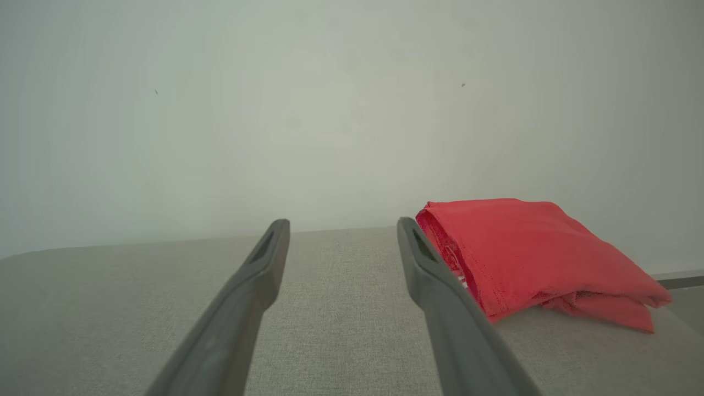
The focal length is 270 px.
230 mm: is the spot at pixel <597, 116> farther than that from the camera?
Yes.
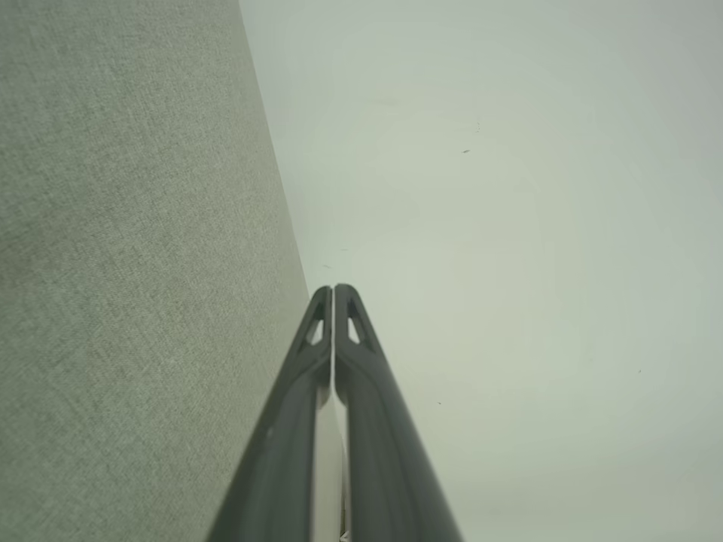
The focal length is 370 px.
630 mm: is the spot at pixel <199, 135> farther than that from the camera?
No.
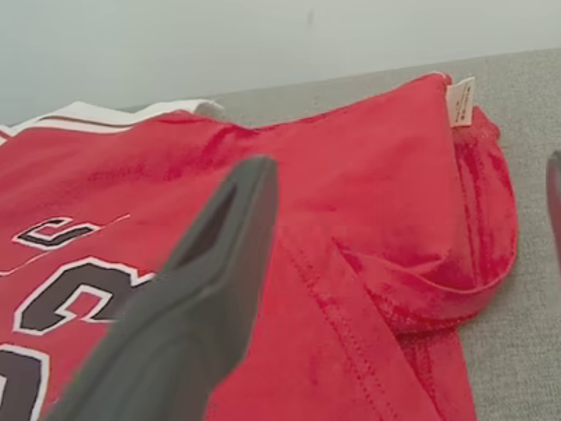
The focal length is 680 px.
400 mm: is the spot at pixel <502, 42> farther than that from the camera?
Yes.
